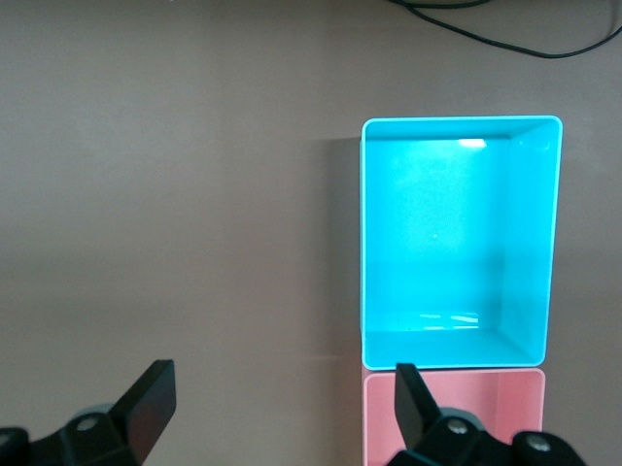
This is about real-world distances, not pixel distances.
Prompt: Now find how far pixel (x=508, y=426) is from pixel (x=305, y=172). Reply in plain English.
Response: Pixel (x=305, y=172) and pixel (x=508, y=426) sit about 49.3 centimetres from each other.

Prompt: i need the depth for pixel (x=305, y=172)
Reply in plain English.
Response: The distance from the camera to pixel (x=305, y=172) is 55.1 centimetres.

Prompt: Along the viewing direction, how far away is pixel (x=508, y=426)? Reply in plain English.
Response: Pixel (x=508, y=426) appears at a camera distance of 56.6 centimetres.

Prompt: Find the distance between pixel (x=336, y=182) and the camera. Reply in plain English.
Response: Pixel (x=336, y=182) has a depth from the camera of 55.3 centimetres.

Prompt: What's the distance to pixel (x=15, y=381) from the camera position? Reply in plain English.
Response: In camera coordinates, pixel (x=15, y=381) has a depth of 59.5 centimetres.

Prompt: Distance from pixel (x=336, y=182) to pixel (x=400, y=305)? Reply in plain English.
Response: Measured in 3D, the distance from pixel (x=400, y=305) to pixel (x=336, y=182) is 21.3 centimetres.

